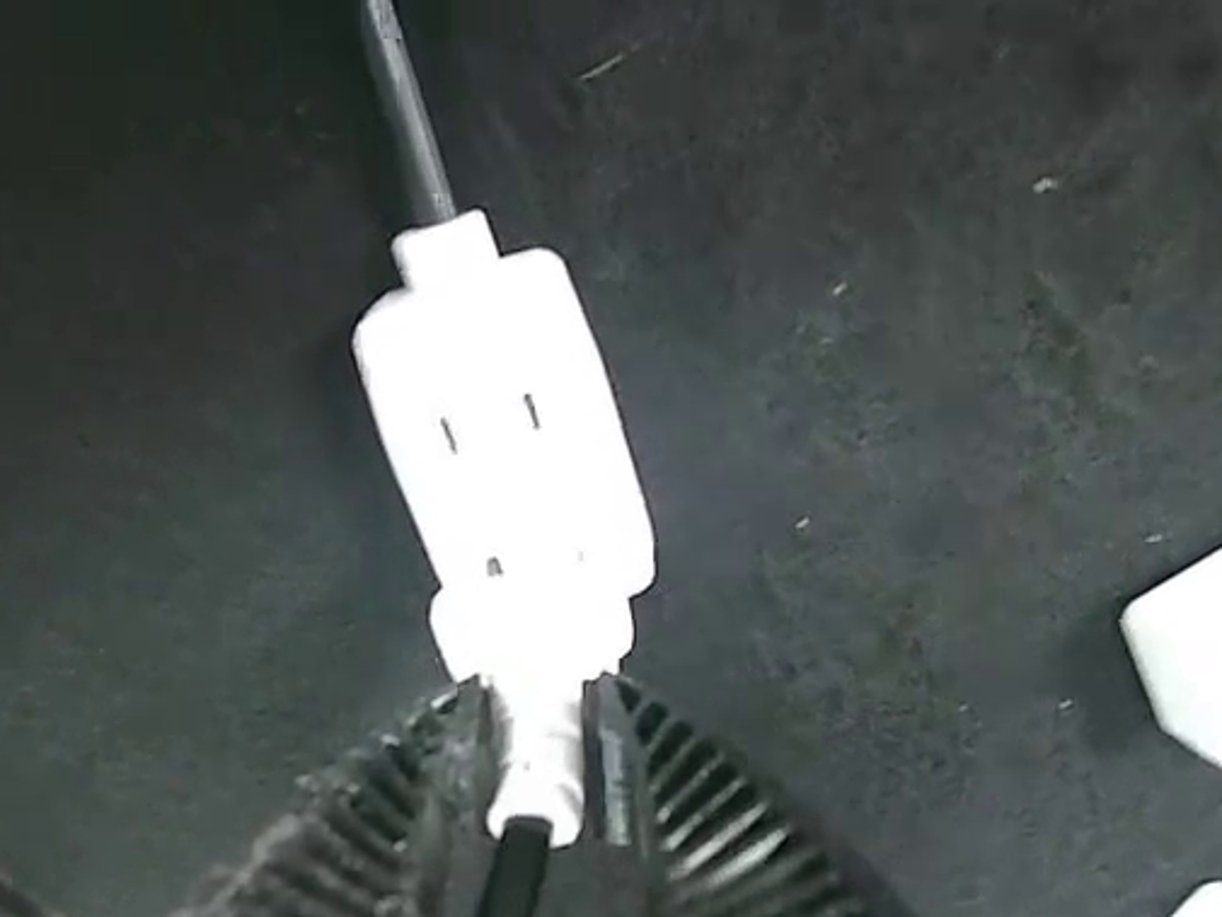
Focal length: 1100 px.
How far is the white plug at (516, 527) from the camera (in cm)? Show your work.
Actual span ≈ 3.0 cm
Edges: (426, 553), (640, 493)
Span in pixels = √((640 - 426)² + (553 - 493)²) = 222 px
Distance from the camera = focal length · actual span / span in pixels = 1100 · 3.0 / 222 = 14.9 cm
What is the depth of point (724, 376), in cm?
16.8
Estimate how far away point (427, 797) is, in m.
0.110
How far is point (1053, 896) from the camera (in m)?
0.213
